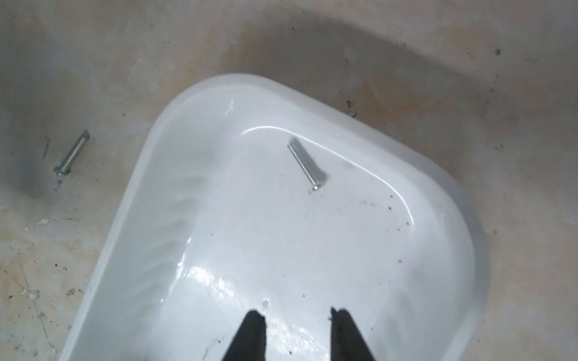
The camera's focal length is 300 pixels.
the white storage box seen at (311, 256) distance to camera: 19.9 cm
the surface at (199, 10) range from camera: 20.1 cm
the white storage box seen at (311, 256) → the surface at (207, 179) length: 8.5 cm
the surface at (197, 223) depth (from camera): 21.1 cm
